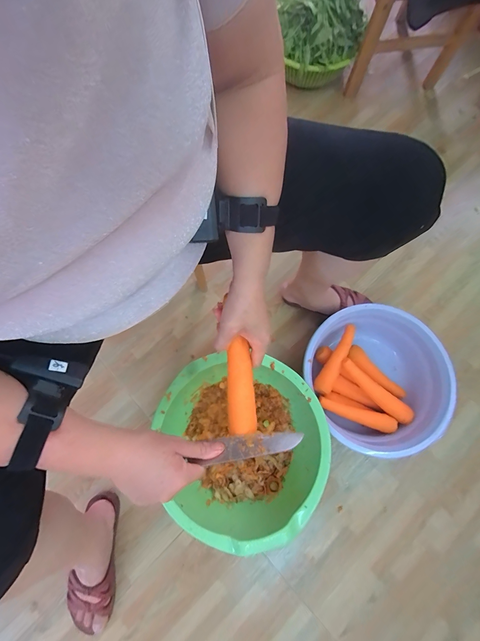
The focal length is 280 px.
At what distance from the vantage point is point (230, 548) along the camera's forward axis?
494mm

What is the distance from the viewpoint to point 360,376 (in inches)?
23.96

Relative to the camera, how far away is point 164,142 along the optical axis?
165mm

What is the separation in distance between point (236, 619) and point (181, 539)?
18.4 centimetres

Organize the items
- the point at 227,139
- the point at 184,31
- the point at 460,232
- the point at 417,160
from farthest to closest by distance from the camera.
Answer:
1. the point at 460,232
2. the point at 417,160
3. the point at 227,139
4. the point at 184,31

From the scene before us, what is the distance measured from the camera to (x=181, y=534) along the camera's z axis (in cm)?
62.6

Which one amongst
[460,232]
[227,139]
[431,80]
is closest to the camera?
[227,139]

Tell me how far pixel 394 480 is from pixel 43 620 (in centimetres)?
79.7

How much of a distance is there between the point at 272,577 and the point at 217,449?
0.466 metres

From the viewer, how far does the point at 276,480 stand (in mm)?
606

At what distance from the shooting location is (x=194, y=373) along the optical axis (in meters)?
0.554

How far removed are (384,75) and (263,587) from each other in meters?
1.385

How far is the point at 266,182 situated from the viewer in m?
0.290

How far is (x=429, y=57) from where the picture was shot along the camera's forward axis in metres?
0.803

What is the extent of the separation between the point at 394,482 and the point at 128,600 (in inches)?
24.35

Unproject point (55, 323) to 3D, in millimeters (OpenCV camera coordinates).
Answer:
(-151, 2, 231)

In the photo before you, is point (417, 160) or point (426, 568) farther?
point (426, 568)

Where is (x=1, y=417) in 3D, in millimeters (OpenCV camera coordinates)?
(-206, 84, 244)

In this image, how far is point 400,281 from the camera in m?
0.746

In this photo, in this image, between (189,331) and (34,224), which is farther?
(189,331)

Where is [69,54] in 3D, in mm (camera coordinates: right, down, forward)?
(-69, -107, 114)

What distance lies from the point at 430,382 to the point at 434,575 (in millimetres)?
391

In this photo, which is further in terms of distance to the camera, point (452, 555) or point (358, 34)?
point (358, 34)
